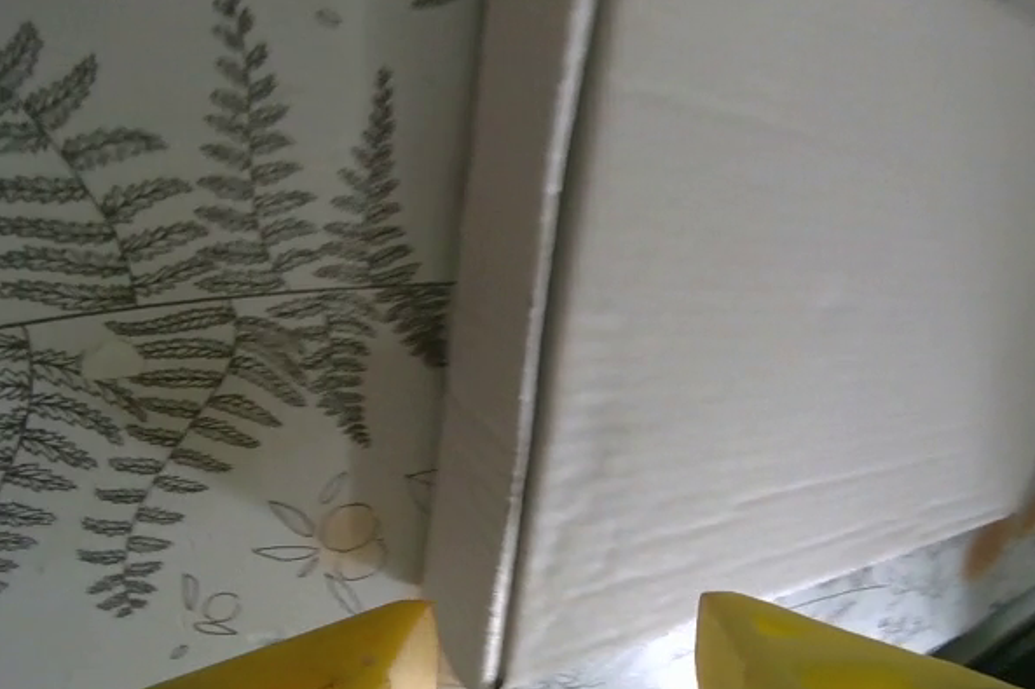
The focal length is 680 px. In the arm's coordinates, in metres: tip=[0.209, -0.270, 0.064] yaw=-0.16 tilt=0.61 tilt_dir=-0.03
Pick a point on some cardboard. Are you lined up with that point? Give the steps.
Cardboard: pixel (822, 224)
Where the gripper would land if lowered straight down: (490, 552)
Offset right in the image ≈ 0.072 m
Offset up in the image ≈ 0.046 m
Image right, in the arm's axes = (cos(yaw), sin(yaw)) = (cos(-0.16), sin(-0.16)) = (0.987, -0.159)
Image up, in the arm's axes = (-sin(yaw), cos(yaw)) = (0.159, 0.987)
Move = offset right × image right + offset up × image up = 0.072 × (0.987, -0.159) + 0.046 × (0.159, 0.987) = (0.078, 0.034) m
New position = tip + move = (0.209, -0.270) + (0.078, 0.034) = (0.287, -0.236) m
Distance to move = √(0.078² + 0.034²) = 0.085 m
Lined up (within 0.02 m)? 0.085 ≥ 0.02, so no
